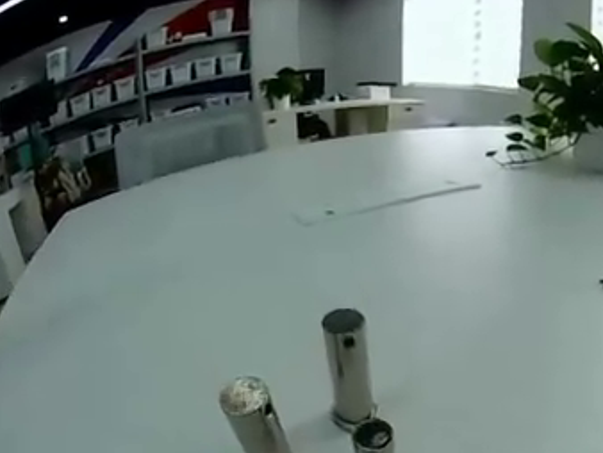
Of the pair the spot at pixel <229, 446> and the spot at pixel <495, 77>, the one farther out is the spot at pixel <495, 77>.
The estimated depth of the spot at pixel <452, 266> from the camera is 318 mm.
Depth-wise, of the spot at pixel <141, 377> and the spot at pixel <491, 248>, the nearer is the spot at pixel <141, 377>.
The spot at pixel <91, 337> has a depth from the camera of 298 mm.
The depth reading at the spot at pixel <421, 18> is 3473 mm.
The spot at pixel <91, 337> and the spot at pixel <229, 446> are 199 mm apart.
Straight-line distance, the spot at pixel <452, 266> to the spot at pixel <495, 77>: 3199 mm.
